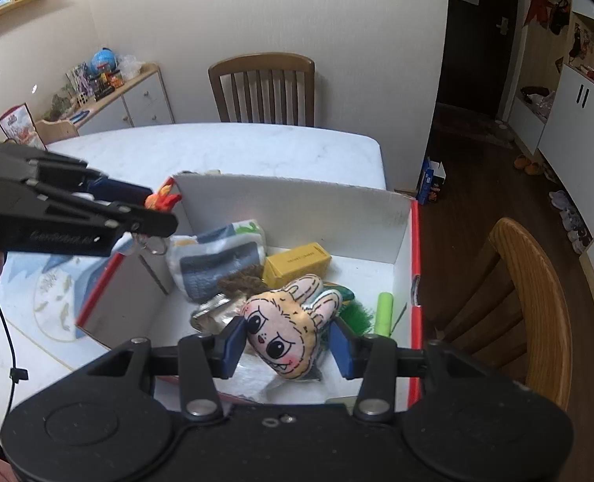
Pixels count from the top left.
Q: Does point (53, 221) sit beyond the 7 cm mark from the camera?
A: Yep
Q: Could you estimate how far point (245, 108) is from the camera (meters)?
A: 1.238 m
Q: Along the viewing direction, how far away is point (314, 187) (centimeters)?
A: 30.2 cm
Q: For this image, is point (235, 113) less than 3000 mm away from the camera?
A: Yep
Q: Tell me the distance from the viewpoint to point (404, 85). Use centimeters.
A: 107.4 cm
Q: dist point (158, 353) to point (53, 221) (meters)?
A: 0.077 m
